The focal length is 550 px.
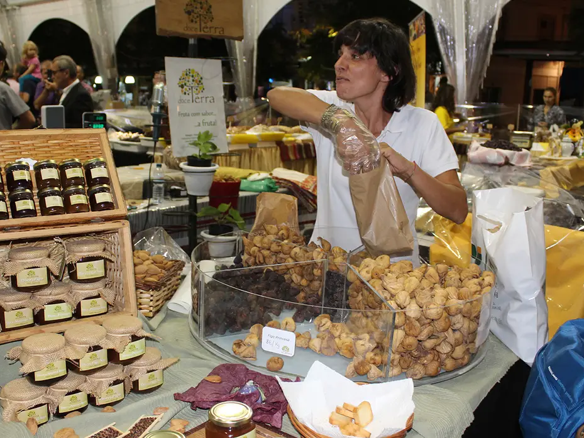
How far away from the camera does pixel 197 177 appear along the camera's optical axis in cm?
272

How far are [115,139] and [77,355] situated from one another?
527cm

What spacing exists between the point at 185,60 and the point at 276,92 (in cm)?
92

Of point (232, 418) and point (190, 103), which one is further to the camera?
point (190, 103)

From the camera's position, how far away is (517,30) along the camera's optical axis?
34.3 feet

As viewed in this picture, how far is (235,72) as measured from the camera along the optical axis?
28.4 ft

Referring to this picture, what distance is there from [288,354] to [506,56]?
10.7 metres

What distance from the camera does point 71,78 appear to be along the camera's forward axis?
5030 millimetres

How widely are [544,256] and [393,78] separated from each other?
0.83m

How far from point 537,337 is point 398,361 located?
49 centimetres

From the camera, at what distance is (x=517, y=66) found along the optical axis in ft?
34.9

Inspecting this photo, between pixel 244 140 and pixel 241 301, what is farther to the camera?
pixel 244 140

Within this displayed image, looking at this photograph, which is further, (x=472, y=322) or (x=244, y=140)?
(x=244, y=140)

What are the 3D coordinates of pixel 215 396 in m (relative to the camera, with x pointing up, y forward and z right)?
(-0.37, 1.15, -0.16)

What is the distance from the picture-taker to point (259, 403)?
3.67ft

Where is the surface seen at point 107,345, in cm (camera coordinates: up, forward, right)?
(-27, 116, -39)

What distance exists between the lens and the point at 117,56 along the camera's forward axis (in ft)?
34.2

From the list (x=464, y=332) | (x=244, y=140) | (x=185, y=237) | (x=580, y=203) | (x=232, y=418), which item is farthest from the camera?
(x=244, y=140)

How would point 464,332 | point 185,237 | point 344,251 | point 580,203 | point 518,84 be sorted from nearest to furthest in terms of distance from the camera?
point 464,332 < point 344,251 < point 580,203 < point 185,237 < point 518,84

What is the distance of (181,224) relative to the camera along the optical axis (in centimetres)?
339

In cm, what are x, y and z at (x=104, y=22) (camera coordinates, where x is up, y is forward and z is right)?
(358, 995, -342)

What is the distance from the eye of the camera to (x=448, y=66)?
7246 millimetres

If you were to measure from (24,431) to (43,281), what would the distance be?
17.4 inches
